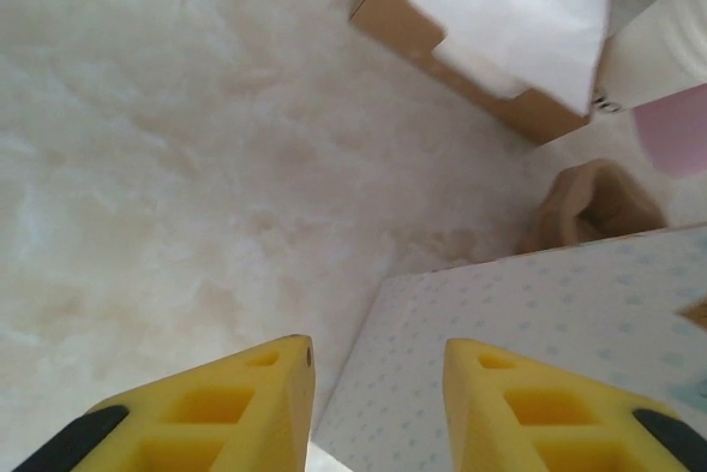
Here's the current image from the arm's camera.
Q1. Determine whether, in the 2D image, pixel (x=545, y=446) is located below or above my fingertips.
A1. Below.

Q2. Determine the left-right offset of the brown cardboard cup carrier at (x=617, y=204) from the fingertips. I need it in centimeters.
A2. Right 18.7 cm.

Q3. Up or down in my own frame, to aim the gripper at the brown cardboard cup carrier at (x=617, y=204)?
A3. Down.

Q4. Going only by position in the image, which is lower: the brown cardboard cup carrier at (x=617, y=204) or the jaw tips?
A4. The jaw tips.

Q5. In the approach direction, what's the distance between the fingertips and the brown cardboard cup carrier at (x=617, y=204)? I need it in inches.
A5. 10.2 in.

